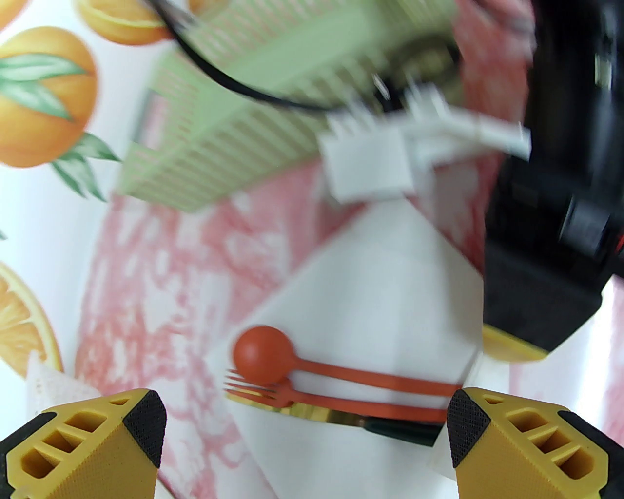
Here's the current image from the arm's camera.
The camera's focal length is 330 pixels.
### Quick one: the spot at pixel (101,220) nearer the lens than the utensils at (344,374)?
no

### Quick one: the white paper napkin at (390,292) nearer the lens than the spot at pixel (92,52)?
yes

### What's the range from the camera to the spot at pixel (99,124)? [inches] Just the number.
18.3

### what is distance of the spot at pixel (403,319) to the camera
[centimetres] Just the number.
18.3

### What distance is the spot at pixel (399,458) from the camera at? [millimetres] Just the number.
157

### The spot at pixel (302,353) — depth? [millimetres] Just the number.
210

